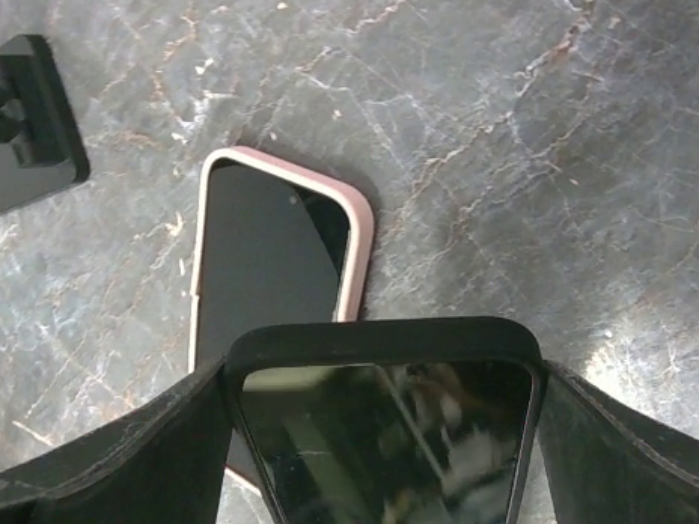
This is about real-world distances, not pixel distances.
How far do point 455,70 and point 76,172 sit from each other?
196 millimetres

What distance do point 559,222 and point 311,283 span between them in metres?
0.09

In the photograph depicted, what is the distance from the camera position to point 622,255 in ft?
0.55

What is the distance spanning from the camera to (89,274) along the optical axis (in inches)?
12.50

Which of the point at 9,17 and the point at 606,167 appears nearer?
the point at 606,167

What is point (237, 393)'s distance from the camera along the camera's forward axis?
134mm

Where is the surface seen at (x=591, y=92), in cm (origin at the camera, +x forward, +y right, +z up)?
(16.2, 6.8, 4.7)

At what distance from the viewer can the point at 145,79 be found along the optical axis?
0.26 metres

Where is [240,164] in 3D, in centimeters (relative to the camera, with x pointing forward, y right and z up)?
(22.6, -4.0, 3.6)

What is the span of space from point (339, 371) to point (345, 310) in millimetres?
82

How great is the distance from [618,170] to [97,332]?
0.28 m

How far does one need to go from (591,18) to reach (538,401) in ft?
0.34

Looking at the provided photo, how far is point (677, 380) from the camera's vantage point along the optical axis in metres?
0.17

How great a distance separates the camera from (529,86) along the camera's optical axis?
0.561ft

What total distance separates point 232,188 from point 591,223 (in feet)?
0.43

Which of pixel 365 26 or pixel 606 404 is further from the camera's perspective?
pixel 365 26

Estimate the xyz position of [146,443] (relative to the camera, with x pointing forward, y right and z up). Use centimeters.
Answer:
(9.3, -3.2, -2.8)

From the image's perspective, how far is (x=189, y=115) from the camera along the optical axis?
0.25 meters

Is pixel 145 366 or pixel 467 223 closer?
pixel 467 223

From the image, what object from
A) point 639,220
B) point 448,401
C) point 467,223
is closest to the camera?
point 448,401

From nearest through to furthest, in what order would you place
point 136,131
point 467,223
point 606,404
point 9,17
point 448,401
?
point 606,404, point 448,401, point 467,223, point 136,131, point 9,17

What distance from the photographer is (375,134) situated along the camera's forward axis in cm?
20.3

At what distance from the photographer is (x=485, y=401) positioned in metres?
0.14
